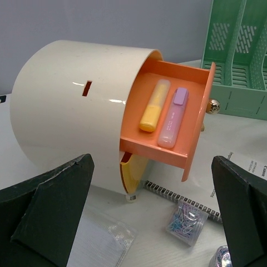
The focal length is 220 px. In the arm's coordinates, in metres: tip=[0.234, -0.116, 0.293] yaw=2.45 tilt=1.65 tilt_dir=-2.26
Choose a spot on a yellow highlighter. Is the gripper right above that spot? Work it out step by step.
Yellow highlighter: pixel (153, 106)
Spot straight below the gripper: (151, 265)
Error right in the image ≈ -0.002 m
Error up in the image ≈ 0.161 m
Image right, in the arm's axes = (cos(yaw), sin(yaw)) = (cos(2.45), sin(2.45)) = (-0.770, 0.638)
Image up, in the arm's axes = (-sin(yaw), cos(yaw)) = (-0.638, -0.770)
Move = error right * image right + error up * image up = -0.002 * (-0.770, 0.638) + 0.161 * (-0.638, -0.770) = (-0.101, -0.125) m
Goal = tip + move = (0.234, -0.116) + (-0.101, -0.125) = (0.133, -0.241) m
Length of the move = sqrt((-0.101)^2 + (-0.125)^2) = 0.161 m
Lined up (within 0.02 m)? 0.161 >= 0.02, so no
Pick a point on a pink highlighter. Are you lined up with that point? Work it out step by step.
Pink highlighter: pixel (173, 116)
Spot straight below the gripper: (151, 265)
Error right in the image ≈ 0.026 m
Error up in the image ≈ 0.142 m
Image right, in the arm's axes = (cos(yaw), sin(yaw)) = (cos(2.45), sin(2.45)) = (-0.770, 0.638)
Image up, in the arm's axes = (-sin(yaw), cos(yaw)) = (-0.638, -0.770)
Move = error right * image right + error up * image up = 0.026 * (-0.770, 0.638) + 0.142 * (-0.638, -0.770) = (-0.111, -0.093) m
Goal = tip + move = (0.234, -0.116) + (-0.111, -0.093) = (0.123, -0.209) m
Length of the move = sqrt((-0.111)^2 + (-0.093)^2) = 0.145 m
Lined up (within 0.02 m)? 0.145 >= 0.02, so no
